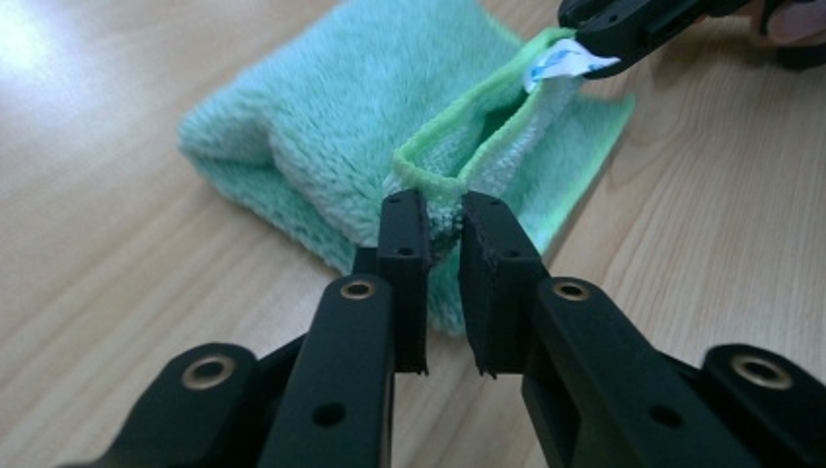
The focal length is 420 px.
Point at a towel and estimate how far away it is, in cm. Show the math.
Location: (386, 106)
Endpoints: (291, 42), (562, 223)
Span in the image = √((562 - 291)² + (223 - 42)²) = 326 px
Physical span ≈ 11.5 cm
Depth = focal length · physical span / span in the image = 420 · 11.5 / 326 = 14.8 cm
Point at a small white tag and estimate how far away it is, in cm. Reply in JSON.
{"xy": [565, 61], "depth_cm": 12.9}
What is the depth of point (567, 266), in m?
0.143
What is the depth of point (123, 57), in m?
0.193
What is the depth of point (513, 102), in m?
0.132
